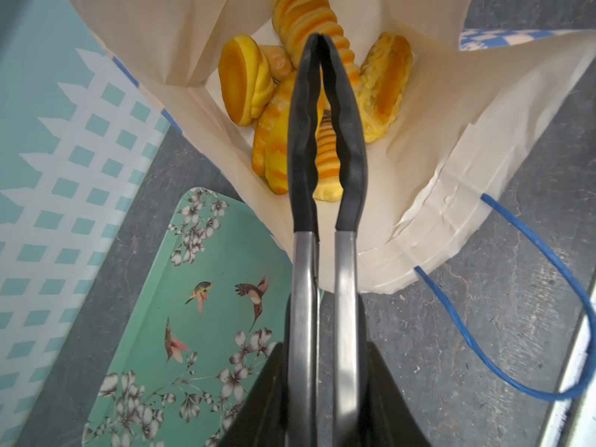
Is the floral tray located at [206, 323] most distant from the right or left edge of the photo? Right.
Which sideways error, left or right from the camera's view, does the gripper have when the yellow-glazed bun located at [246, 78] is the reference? Right.
